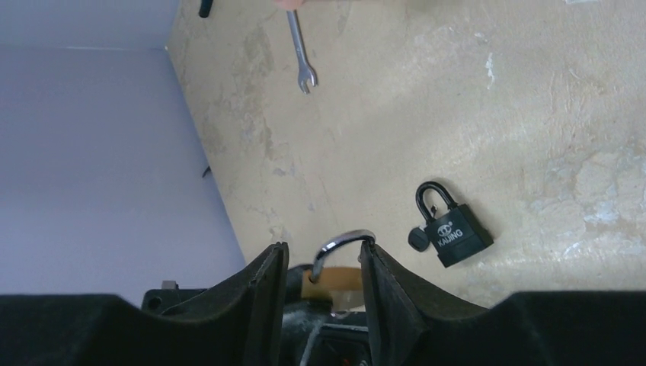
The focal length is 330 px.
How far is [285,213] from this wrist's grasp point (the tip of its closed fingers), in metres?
0.46

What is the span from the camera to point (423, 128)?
353mm

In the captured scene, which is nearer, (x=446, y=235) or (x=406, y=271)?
(x=406, y=271)

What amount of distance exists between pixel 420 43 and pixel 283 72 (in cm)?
23.9

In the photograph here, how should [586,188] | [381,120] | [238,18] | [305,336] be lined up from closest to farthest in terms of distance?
[305,336] → [586,188] → [381,120] → [238,18]

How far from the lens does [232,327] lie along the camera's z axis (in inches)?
2.83

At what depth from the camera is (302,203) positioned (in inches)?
21.90

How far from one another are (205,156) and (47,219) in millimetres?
342

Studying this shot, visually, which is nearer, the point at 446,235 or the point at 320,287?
the point at 320,287

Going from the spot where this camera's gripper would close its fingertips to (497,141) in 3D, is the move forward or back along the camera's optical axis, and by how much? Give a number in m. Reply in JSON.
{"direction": "forward", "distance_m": 0.152}

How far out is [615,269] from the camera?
25.9 centimetres

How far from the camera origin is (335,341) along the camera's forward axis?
1.831ft

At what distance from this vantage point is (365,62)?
38.7 centimetres

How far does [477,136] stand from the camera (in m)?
0.31

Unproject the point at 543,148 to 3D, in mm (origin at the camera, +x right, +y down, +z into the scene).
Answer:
(179, -33, 274)

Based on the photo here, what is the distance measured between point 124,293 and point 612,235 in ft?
2.57

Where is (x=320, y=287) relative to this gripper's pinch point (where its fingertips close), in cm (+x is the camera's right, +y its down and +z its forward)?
(-0.2, 2.3, 1.5)

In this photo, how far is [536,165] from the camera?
281 millimetres

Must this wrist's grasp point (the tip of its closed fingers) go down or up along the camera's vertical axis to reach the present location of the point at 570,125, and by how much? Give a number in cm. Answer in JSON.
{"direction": "up", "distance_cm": 7.5}

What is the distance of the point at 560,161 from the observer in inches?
10.54

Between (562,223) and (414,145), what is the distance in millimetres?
157

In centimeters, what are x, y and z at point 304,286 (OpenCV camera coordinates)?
(-1.2, 4.9, 16.4)

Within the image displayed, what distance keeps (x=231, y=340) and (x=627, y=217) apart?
0.30 meters

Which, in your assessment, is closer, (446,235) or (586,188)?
(586,188)

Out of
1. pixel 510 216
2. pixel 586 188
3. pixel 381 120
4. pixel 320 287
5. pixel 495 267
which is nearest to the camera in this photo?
pixel 320 287

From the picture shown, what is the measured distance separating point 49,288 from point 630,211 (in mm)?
845

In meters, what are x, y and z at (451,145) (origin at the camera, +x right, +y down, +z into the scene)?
(0.124, -0.043, 0.334)
